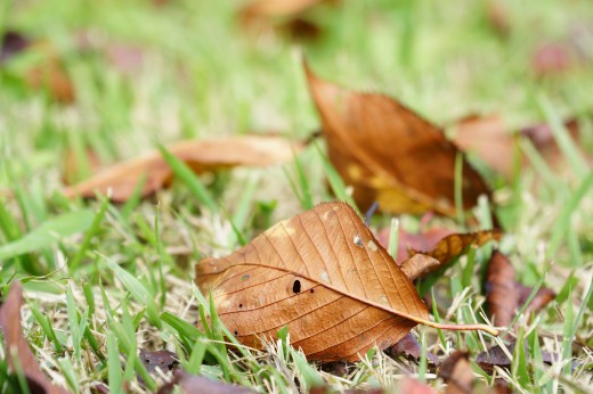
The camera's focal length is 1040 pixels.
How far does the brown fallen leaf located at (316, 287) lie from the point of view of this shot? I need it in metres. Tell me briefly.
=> About 0.305 meters from the camera.
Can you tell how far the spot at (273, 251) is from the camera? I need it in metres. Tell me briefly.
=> Roughly 0.314 meters.
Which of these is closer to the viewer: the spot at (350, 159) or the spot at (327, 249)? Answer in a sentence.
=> The spot at (327, 249) is the nearer one.
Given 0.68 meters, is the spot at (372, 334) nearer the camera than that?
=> Yes
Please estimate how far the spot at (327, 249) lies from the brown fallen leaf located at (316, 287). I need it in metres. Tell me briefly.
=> About 0.012 meters, straight-line.
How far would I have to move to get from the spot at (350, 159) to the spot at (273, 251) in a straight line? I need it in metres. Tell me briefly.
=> Roughly 0.087 meters in a straight line.
